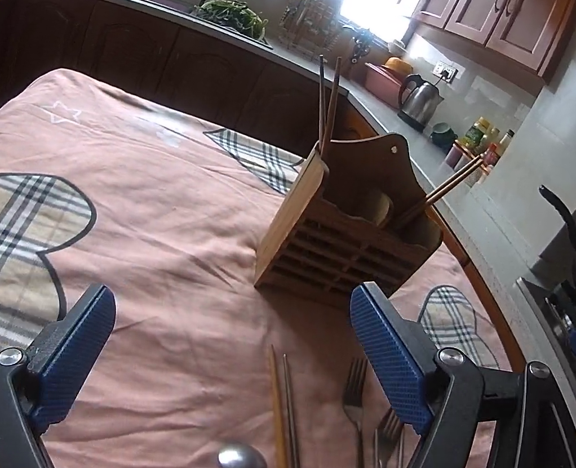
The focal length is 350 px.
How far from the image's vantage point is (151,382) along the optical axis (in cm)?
21.6

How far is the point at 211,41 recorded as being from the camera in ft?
3.681

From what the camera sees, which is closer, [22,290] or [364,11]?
[22,290]

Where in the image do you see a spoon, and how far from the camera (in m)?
[243, 465], 0.204 m

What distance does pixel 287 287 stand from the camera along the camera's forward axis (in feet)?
1.162

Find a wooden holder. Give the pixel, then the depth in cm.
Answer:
(345,228), 31.0 cm

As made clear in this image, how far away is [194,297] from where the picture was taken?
0.295 metres

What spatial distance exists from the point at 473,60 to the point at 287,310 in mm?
1668

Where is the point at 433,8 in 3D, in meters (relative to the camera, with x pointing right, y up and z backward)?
(0.754, 1.031, -1.306)

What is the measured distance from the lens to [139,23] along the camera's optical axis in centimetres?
101.3

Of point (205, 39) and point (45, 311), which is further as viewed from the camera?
point (205, 39)

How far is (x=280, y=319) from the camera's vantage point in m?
0.332

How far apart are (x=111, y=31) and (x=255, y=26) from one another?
24.46 inches

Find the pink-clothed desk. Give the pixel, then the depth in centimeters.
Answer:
(156, 252), 30.5 centimeters

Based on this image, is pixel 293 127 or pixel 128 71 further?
pixel 293 127

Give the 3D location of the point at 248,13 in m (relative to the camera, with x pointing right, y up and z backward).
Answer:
(-0.144, 0.965, -1.303)

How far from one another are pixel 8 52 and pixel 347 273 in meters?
1.518

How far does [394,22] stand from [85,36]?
1784 mm

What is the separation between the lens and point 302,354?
0.314 m

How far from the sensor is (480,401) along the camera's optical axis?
65 mm
